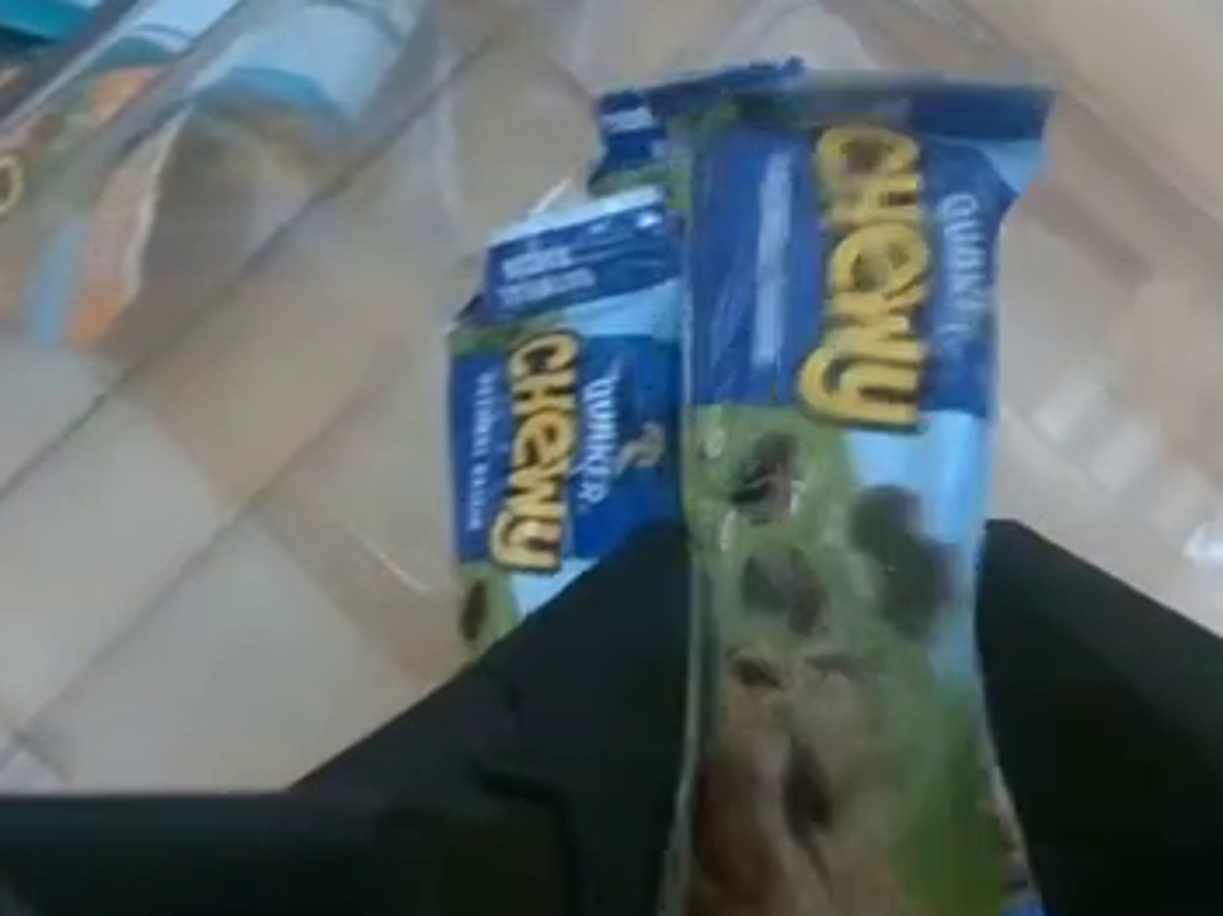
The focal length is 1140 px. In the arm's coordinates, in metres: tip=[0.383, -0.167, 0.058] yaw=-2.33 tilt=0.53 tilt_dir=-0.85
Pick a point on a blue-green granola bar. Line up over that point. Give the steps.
Blue-green granola bar: at (834, 297)
Where the gripper would land: (834, 563)
Offset right in the picture ≈ -0.003 m
Offset up in the picture ≈ 0.022 m
Picture right, in the arm's axes = (cos(yaw), sin(yaw)) = (cos(-2.33), sin(-2.33)) = (-0.688, -0.725)
Picture up, in the arm's axes = (-sin(yaw), cos(yaw)) = (0.725, -0.688)
Move = offset right × picture right + offset up × picture up = -0.003 × (-0.688, -0.725) + 0.022 × (0.725, -0.688) = (0.018, -0.013) m
Goal = tip + move = (0.383, -0.167) + (0.018, -0.013) = (0.401, -0.180) m
Distance to move = √(0.018² + (-0.013)²) = 0.022 m
Lined up before moving (within 0.02 m)? 0.022 ≥ 0.02, so no
